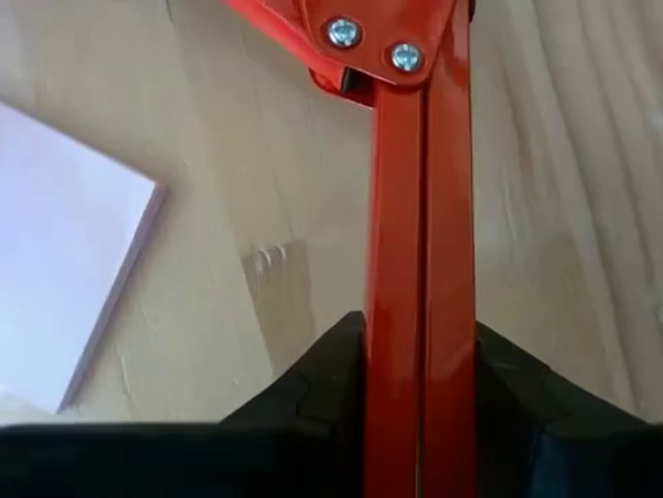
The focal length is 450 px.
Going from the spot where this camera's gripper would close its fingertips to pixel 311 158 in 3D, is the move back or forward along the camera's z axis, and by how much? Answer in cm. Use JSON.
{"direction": "forward", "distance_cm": 2.3}

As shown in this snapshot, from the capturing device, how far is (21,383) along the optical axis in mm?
142

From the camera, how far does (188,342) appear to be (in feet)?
0.455

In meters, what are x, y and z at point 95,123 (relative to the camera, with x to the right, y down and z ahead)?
(-0.070, -0.037, 0.139)

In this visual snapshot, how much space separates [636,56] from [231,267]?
0.430 feet

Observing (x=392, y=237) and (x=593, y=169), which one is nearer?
(x=392, y=237)

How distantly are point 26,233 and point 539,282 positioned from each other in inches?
6.04

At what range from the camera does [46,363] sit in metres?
0.141

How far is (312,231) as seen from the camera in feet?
0.435

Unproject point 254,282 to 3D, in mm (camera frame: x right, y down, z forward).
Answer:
(-22, 10, 135)

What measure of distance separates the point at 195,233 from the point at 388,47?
3.25 inches

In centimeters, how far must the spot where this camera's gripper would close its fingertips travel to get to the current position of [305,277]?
3.8

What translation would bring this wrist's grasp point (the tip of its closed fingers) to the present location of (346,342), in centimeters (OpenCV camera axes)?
(-1.6, -0.2, -2.3)

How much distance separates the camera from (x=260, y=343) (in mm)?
136

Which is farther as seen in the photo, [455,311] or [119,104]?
[119,104]

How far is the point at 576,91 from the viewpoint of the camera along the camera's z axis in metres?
0.122

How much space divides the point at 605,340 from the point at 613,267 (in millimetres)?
22

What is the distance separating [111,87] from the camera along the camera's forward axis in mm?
138

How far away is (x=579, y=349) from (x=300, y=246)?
0.286ft

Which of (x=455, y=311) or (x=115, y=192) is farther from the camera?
(x=115, y=192)

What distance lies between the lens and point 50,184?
0.457ft

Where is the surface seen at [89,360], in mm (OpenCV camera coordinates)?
(-75, 35, 144)

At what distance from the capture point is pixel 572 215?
123mm

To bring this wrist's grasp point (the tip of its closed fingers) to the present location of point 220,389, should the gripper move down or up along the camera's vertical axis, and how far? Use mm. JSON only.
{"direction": "down", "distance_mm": 22}

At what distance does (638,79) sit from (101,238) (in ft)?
0.533
